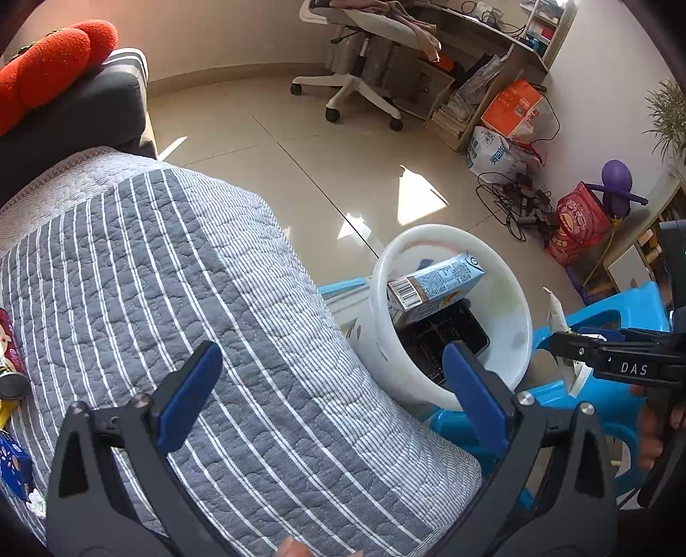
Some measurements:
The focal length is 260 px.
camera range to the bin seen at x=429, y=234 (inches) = 10.4
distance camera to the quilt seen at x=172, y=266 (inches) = 8.2
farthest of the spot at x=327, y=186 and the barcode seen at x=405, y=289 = spot at x=327, y=186
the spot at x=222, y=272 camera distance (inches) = 8.6
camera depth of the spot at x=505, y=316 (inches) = 10.1
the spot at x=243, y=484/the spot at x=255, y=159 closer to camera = spot at x=243, y=484
